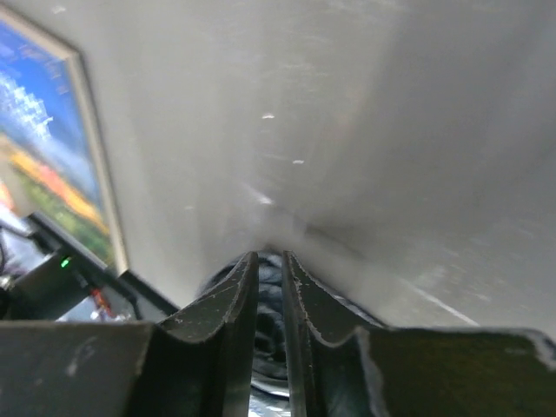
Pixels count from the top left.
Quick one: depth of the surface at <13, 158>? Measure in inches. ~12.3 in
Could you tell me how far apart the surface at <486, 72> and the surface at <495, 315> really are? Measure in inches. ~3.4 in
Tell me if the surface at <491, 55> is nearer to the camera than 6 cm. No
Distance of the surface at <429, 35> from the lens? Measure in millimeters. ~88 mm
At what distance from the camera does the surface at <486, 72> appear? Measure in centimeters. ~8.6 cm
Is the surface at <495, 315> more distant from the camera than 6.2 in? No
